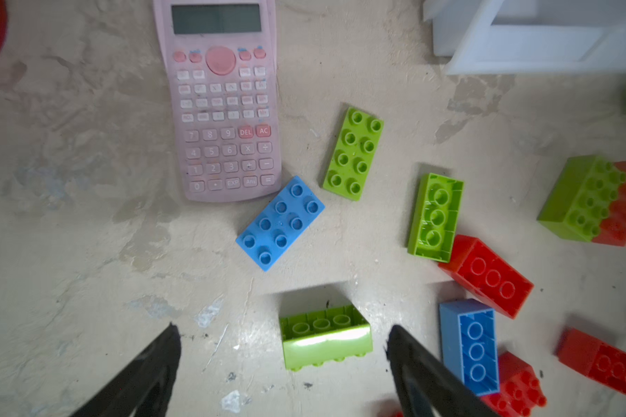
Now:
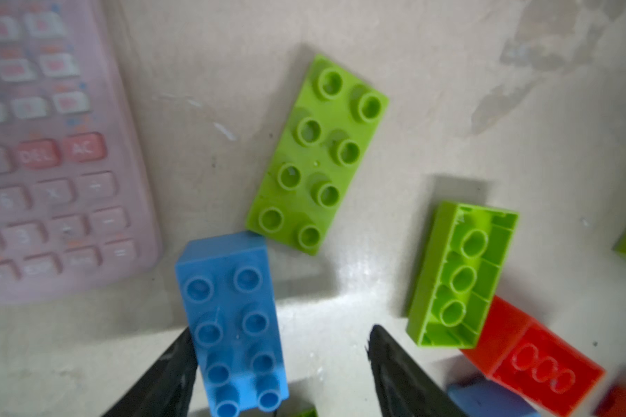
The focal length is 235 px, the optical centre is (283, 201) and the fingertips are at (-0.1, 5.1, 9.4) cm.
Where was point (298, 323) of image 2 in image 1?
[344, 241]
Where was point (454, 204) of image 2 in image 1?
[427, 174]
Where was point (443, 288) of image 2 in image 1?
[426, 223]
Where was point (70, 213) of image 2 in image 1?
[251, 158]
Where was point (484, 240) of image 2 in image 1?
[447, 196]
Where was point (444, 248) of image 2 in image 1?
[424, 199]
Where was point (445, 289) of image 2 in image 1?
[427, 224]
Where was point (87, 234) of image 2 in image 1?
[256, 169]
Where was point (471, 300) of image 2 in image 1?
[444, 234]
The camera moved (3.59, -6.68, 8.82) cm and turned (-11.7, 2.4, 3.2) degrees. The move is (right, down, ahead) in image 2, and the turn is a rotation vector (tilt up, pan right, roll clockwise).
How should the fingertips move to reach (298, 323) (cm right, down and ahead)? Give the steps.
Same point in image 1: (344, 241)
Lens distortion: small
With the camera's turn undone = (344, 241) rotated by (11.7, -2.4, -3.2) degrees = (334, 189)
Disparity in y = 189 - 323 = -134 px
Pixels from centre = 189 - 201 = -12 px
Depth = (focal length * move down - pixels from centre * move ahead) / disparity = (235 * (-6.68) - (-12) * 8.82) / (-134) = (-1569.8 - (-105.84)) / (-134) = -1463.96 / (-134) = 10.9 cm
Right of the camera ≈ 0.7 cm
Down from the camera ≈ 5.3 cm
Offset = (right, down, depth) - fingertips = (0.7, 5.3, 10.9) - (-0.1, 5.1, 9.4) = (0.8, 0.2, 1.5) cm
Is that point where the fingertips would close? maybe
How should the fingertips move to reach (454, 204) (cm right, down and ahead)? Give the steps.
Same point in image 1: (427, 174)
Lens distortion: small
With the camera's turn undone = (427, 174) rotated by (11.7, -2.4, -3.2) degrees = (417, 117)
Disparity in y = 117 - 204 = -87 px
Pixels from centre = 117 - 201 = -84 px
Depth = (focal length * move down - pixels from centre * move ahead) / disparity = (235 * (-6.68) - (-84) * 8.82) / (-87) = (-1569.8 - (-740.88)) / (-87) = -828.92 / (-87) = 9.5 cm
Right of the camera = (x - centre x) * depth / focal length = (454 - 283) * 9.5 / 235 = 6.9 cm
Down from the camera = (y - centre y) * depth / focal length = (204 - 201) * 9.5 / 235 = 0.1 cm
Offset = (right, down, depth) - fingertips = (6.9, 0.1, 9.5) - (-0.1, 5.1, 9.4) = (7.0, -5.0, 0.1) cm
Is that point where the fingertips would close? no
